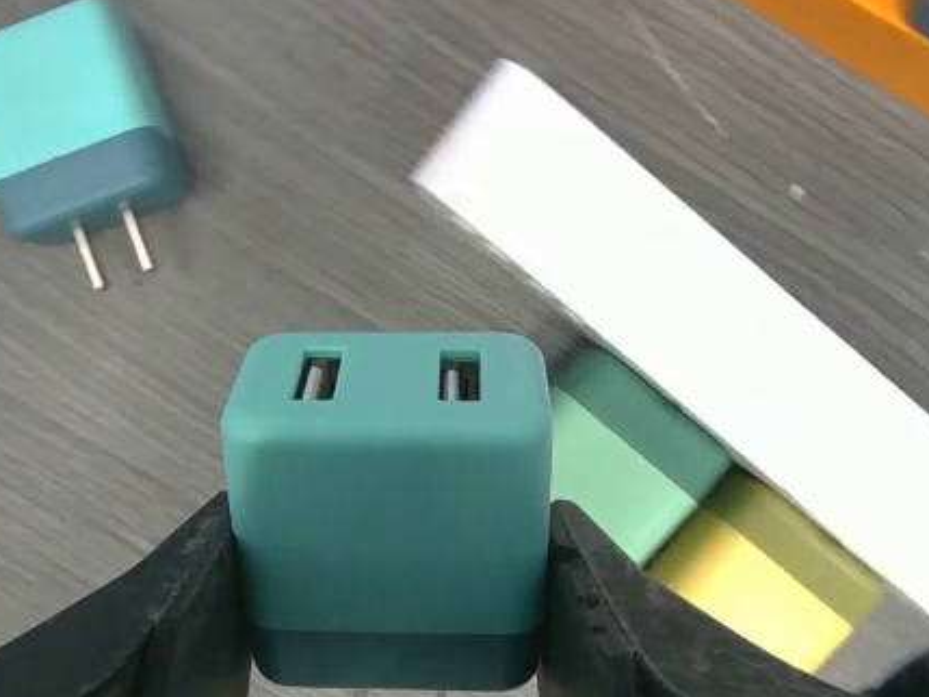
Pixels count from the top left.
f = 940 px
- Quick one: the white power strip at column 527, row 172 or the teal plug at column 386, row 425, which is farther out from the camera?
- The white power strip
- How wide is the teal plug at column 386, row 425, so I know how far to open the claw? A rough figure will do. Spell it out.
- Thirty-nine millimetres
